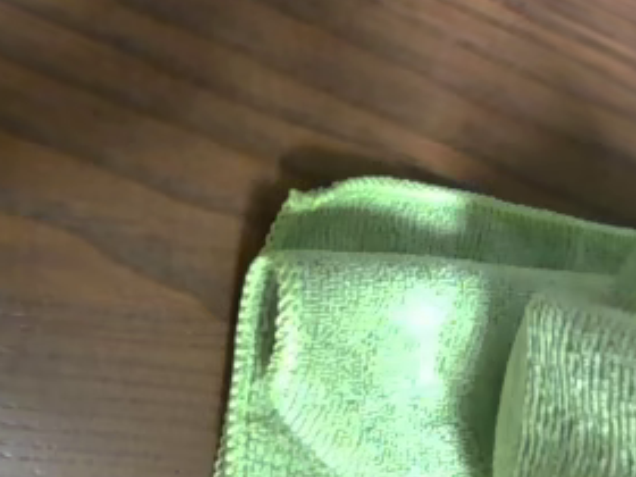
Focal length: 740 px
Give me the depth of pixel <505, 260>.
7.9 inches
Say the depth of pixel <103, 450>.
6.2 inches
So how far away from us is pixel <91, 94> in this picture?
5.9 inches
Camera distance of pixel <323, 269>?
6.6 inches
